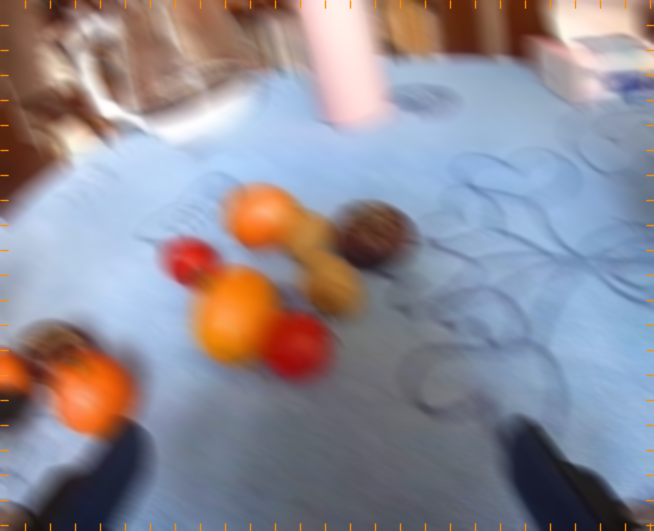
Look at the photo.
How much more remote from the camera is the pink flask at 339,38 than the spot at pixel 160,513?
Around 19 cm, I think.
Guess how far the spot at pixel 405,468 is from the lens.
14 cm from the camera.
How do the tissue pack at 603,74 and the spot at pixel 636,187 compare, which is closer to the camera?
It's the spot at pixel 636,187.
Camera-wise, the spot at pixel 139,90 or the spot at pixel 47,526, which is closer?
The spot at pixel 47,526 is closest.
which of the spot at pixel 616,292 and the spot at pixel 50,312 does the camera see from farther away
The spot at pixel 50,312 is deeper.
